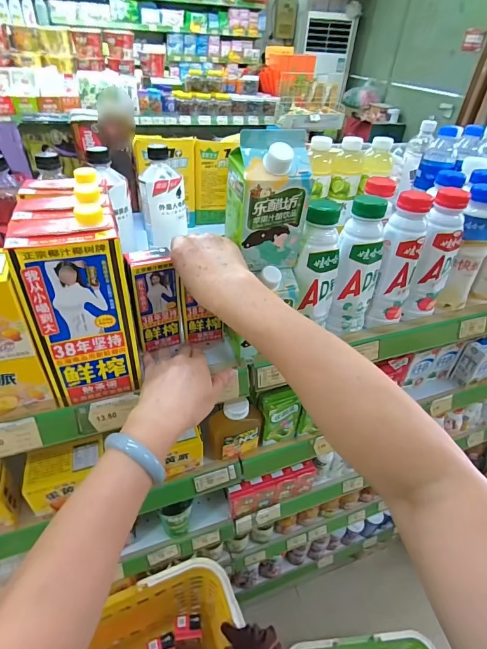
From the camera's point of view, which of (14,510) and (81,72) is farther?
(81,72)

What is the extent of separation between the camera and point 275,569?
1.162m

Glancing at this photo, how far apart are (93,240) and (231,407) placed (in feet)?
1.159

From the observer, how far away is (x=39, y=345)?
1.145 ft

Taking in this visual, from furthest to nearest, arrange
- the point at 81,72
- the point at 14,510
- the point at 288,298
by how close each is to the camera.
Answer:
the point at 81,72 → the point at 14,510 → the point at 288,298

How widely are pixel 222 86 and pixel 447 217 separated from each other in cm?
196.1

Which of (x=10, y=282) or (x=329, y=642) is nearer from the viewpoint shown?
(x=10, y=282)

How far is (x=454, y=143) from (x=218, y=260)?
0.652m

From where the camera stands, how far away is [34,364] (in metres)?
0.361

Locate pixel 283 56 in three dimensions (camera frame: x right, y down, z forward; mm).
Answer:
(231, -1560, 2083)

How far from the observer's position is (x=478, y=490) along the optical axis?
0.781 ft

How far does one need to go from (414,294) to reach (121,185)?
0.456 m

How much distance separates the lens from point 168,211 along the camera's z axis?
1.790 ft

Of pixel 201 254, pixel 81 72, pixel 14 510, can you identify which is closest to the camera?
pixel 201 254

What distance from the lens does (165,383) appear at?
1.221ft

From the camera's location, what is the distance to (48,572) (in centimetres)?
24.8

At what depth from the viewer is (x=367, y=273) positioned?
0.458 metres

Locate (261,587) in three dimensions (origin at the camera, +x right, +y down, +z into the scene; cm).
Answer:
(6.0, 87.4, 118.6)

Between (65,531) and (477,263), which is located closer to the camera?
(65,531)

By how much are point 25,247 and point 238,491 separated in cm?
63.2

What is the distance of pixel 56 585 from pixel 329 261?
390 millimetres

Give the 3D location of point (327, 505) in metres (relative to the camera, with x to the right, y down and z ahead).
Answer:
(0.234, 0.507, 1.000)

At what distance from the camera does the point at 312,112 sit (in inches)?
76.05
